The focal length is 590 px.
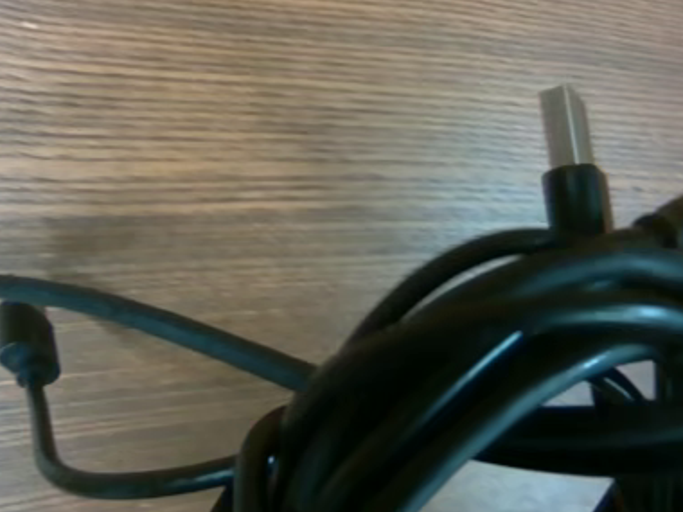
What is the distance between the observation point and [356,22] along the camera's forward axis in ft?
0.59

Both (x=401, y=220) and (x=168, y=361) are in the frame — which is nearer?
(x=168, y=361)

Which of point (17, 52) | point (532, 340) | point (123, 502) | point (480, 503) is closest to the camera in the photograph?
point (532, 340)

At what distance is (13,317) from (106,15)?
0.09m

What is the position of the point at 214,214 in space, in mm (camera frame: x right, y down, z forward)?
(-38, -12, 172)

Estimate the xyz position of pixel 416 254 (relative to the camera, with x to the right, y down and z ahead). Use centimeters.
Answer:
(2.5, -0.1, 19.9)

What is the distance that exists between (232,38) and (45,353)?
102 millimetres

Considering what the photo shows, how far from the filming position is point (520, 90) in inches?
8.16

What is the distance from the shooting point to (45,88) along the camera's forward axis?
0.494 ft

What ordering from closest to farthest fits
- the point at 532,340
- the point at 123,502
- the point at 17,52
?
the point at 532,340 < the point at 17,52 < the point at 123,502

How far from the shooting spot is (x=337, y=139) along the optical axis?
183 millimetres

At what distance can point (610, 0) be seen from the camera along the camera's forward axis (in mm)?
217

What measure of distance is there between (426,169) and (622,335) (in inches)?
5.09

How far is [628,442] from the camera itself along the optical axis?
76mm

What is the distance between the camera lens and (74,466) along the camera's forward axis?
16.6cm

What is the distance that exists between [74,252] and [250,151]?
58mm

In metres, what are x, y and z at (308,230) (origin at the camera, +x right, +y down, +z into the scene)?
(-0.011, -0.008, 0.184)

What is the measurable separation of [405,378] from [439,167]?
0.14m

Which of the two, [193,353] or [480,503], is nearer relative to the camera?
[193,353]

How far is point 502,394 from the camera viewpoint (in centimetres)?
7.1

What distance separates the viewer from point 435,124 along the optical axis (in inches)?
7.72

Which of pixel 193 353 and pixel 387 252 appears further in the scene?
pixel 387 252

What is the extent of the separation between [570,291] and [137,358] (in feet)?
0.43
